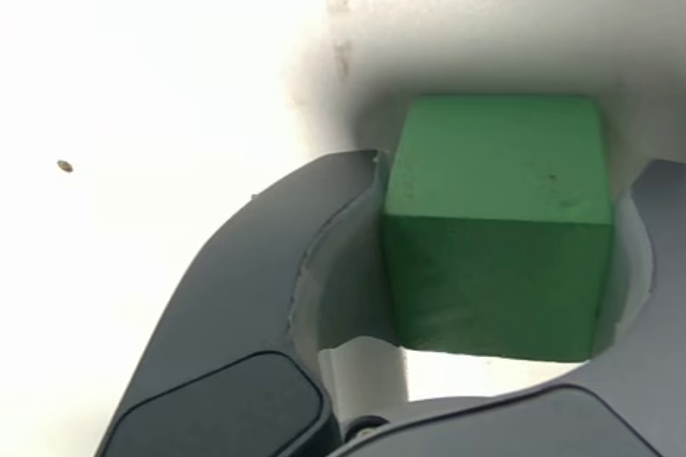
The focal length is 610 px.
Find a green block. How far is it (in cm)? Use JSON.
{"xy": [497, 205], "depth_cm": 10.2}
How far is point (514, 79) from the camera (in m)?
0.129
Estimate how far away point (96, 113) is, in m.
0.159
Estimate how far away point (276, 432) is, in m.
0.066
